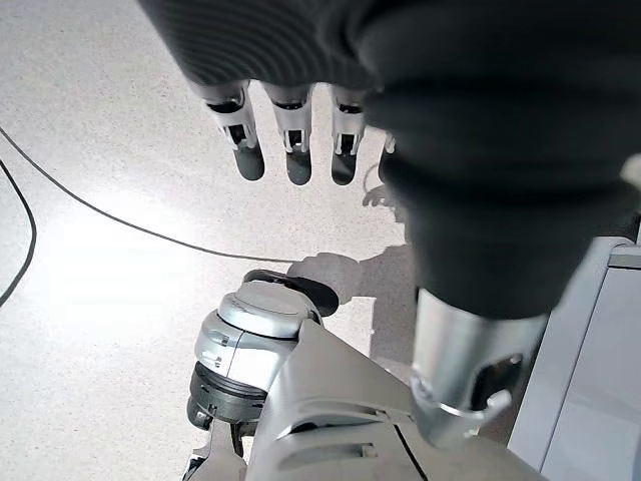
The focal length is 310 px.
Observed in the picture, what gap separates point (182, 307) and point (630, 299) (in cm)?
77.4

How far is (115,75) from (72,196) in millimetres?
234

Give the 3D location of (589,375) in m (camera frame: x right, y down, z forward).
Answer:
(0.459, 0.188, 0.514)

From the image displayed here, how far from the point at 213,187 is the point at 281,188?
13.1cm

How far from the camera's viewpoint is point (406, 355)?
69.4 cm

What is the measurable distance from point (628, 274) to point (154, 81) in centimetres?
89.7

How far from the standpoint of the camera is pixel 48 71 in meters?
0.545

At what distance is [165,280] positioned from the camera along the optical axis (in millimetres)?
577

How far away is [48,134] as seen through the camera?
21.55 inches

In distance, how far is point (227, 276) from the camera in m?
0.597

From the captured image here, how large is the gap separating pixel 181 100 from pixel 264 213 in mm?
253

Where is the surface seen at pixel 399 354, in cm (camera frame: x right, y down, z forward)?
(18.9, 20.5, 69.3)

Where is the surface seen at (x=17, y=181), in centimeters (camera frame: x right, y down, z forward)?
(-53.0, -14.5, 54.1)

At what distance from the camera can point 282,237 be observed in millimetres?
620

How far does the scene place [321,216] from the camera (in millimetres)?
641

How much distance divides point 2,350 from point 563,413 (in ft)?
3.271

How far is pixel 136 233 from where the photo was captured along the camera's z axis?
56.7 cm

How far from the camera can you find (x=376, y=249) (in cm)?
66.9
